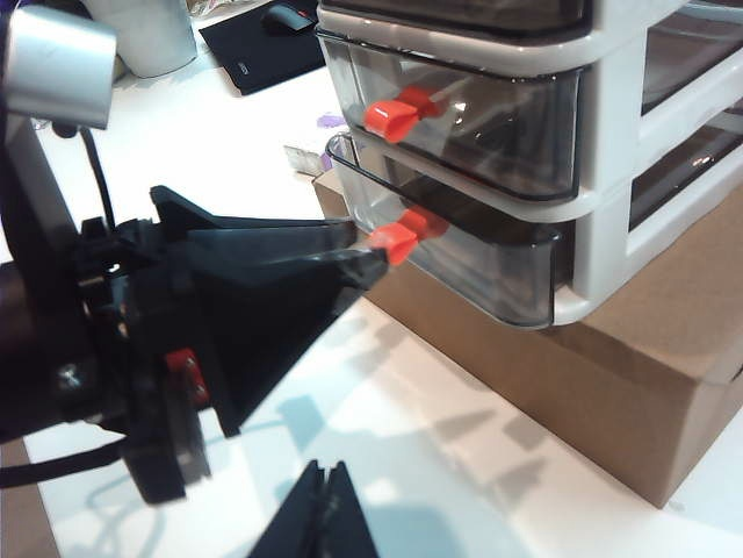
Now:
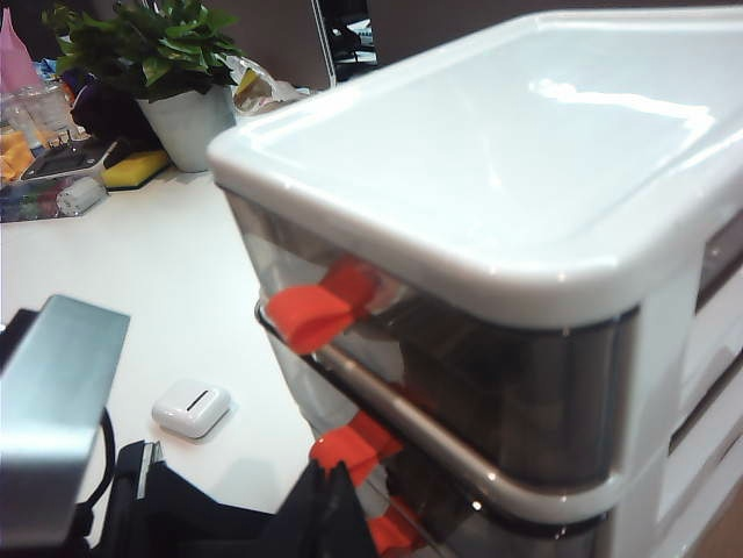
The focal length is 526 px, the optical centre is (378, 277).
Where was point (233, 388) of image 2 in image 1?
hidden
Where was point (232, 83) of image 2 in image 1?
out of view
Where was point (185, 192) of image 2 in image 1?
[147, 95]
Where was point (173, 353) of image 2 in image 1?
hidden
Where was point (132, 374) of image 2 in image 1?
hidden
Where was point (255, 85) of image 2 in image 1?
out of view
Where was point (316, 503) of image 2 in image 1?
on the gripper
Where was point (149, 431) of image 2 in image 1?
hidden
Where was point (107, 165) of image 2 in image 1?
hidden
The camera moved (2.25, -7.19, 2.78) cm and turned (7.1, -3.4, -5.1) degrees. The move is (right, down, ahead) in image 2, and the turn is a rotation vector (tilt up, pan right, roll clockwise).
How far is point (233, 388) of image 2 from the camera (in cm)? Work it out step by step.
In image 1: hidden, so can't triangulate
Estimated depth ≈ 44.4 cm
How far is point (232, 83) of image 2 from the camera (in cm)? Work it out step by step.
In image 1: out of view, so can't triangulate
Estimated depth ≈ 89.5 cm
